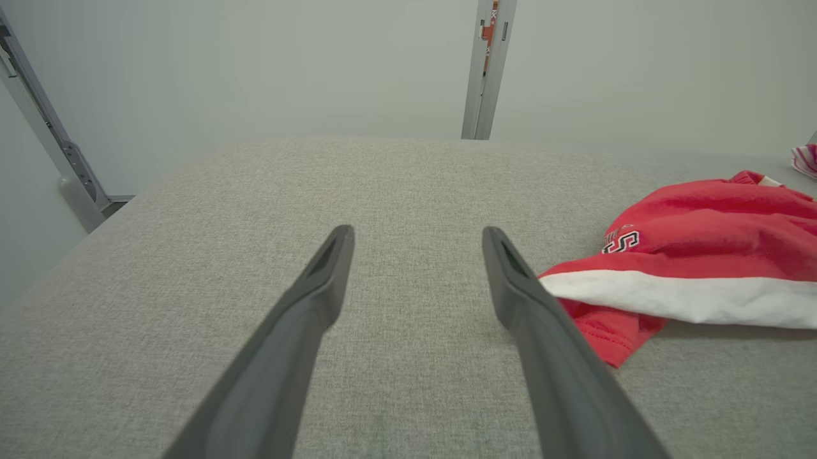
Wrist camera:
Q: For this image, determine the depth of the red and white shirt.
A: 196 mm
